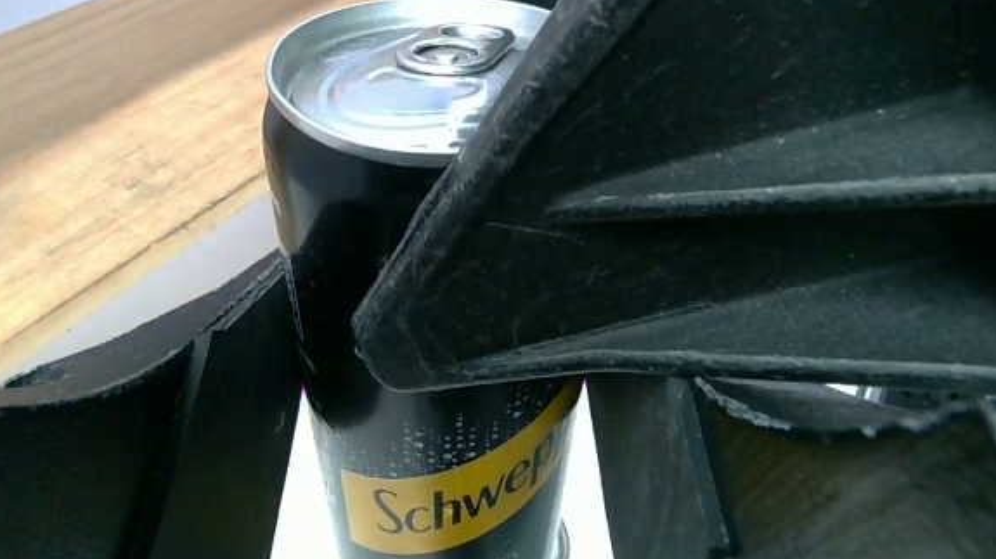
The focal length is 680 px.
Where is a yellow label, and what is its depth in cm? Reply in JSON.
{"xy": [420, 514], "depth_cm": 12.0}
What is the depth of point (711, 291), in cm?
7.2
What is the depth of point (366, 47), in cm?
10.7
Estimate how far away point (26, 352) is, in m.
0.27
